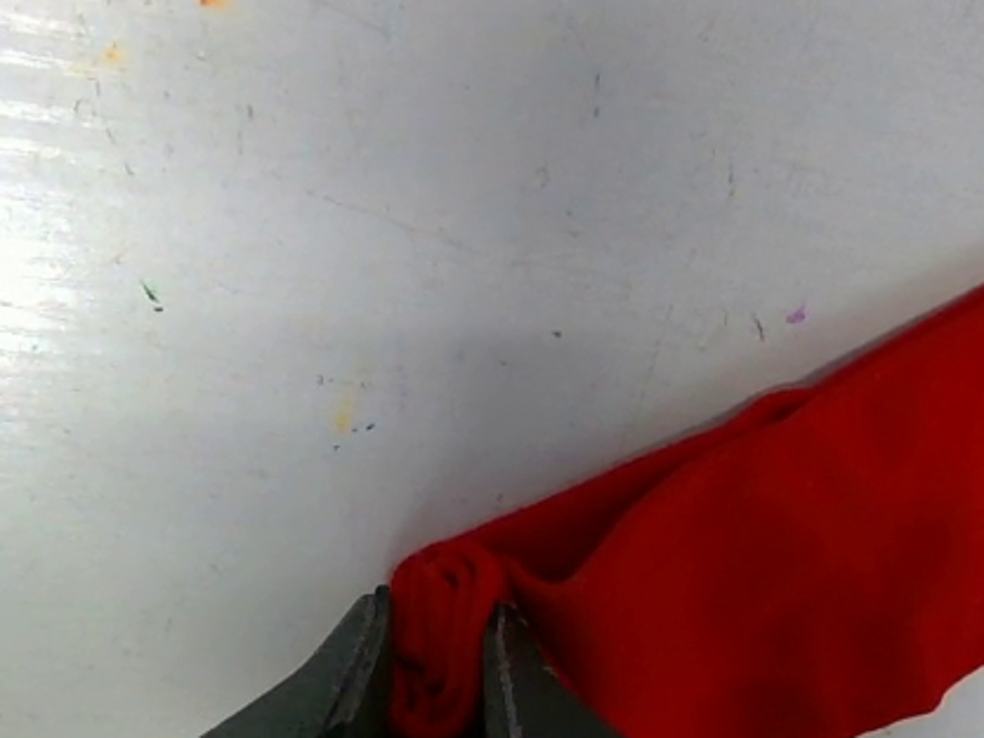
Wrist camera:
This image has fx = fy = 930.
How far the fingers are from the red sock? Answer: That's about 63 mm.
